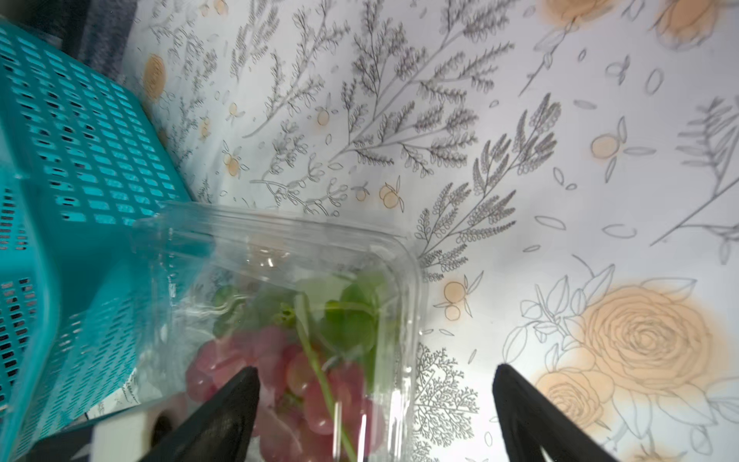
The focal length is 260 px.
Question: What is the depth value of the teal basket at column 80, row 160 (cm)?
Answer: Around 16.8 cm.

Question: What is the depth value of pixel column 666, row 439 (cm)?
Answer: Around 10.8 cm.

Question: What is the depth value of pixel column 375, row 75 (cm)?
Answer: Around 15.1 cm.

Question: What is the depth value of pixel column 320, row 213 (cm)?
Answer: Around 17.6 cm.

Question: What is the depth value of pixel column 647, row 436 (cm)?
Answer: Around 11.0 cm.

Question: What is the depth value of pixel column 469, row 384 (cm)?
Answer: Around 14.2 cm.

